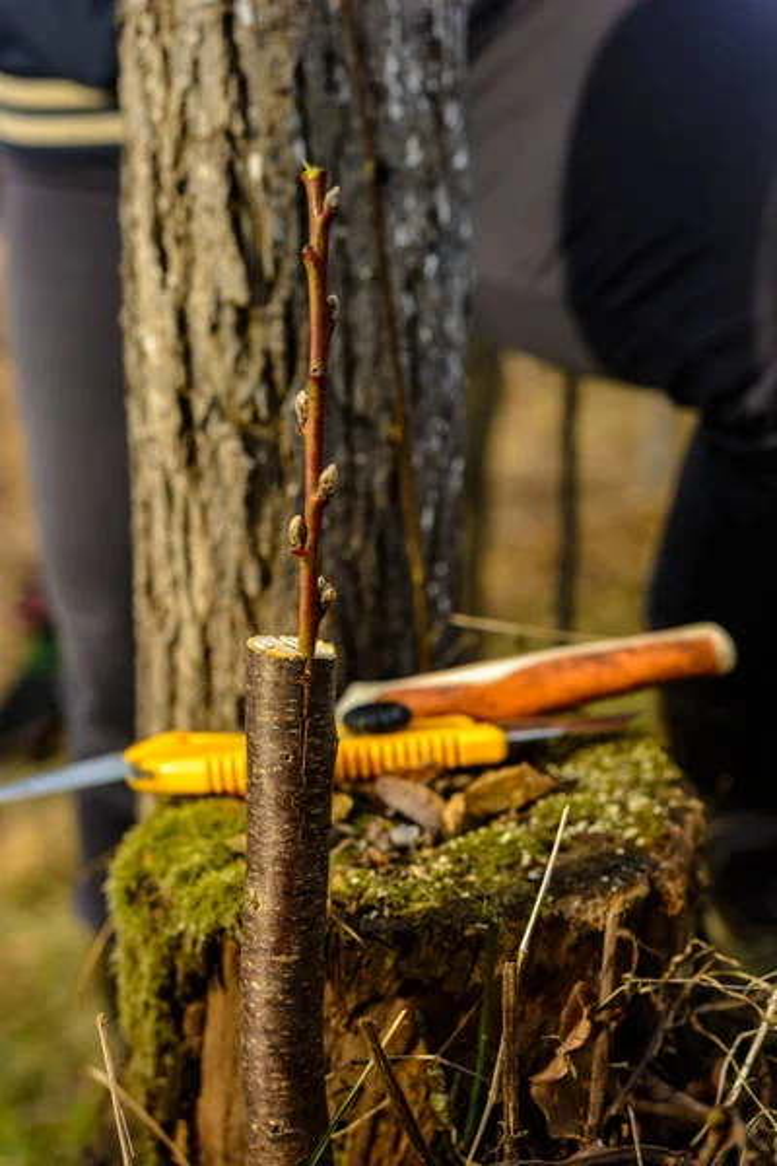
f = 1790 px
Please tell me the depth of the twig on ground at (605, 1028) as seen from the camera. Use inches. 20.5 inches
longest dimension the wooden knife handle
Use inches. 4.9 inches
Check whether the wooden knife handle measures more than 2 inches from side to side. no
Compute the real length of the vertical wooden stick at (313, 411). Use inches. 4.7 inches
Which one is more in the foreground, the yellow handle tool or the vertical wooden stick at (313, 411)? the vertical wooden stick
